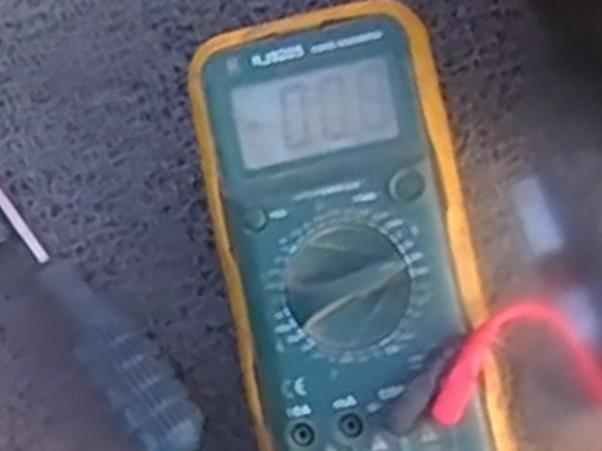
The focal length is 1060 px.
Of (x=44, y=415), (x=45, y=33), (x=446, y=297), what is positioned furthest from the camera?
(x=45, y=33)

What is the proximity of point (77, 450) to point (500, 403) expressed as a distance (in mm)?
170

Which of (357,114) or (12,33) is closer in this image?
(357,114)

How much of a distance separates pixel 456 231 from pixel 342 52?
3.10 inches

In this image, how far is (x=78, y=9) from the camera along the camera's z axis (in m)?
0.496

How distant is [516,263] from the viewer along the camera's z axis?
0.426 metres

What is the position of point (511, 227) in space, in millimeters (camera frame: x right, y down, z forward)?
(86, 1, 428)

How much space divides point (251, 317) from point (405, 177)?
7.7 centimetres

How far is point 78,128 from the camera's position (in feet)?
1.541

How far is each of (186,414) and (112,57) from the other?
17.1 cm

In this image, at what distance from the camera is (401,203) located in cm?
38.4

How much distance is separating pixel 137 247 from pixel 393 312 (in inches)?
4.75

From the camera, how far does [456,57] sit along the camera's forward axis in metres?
0.446

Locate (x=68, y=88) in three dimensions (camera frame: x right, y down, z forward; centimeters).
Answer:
(-10.4, -6.2, 48.0)

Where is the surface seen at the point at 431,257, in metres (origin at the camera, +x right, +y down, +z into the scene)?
(0.047, 0.012, 0.382)

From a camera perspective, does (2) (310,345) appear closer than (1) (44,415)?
Yes

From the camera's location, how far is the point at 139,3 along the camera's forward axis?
48.8 centimetres

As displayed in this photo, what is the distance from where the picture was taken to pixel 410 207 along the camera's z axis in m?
0.383

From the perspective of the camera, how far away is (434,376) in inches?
14.65

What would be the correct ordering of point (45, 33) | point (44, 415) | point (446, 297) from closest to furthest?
point (446, 297)
point (44, 415)
point (45, 33)

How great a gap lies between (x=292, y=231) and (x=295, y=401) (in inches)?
2.43

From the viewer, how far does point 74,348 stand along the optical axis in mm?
415

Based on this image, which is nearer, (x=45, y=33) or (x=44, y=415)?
(x=44, y=415)
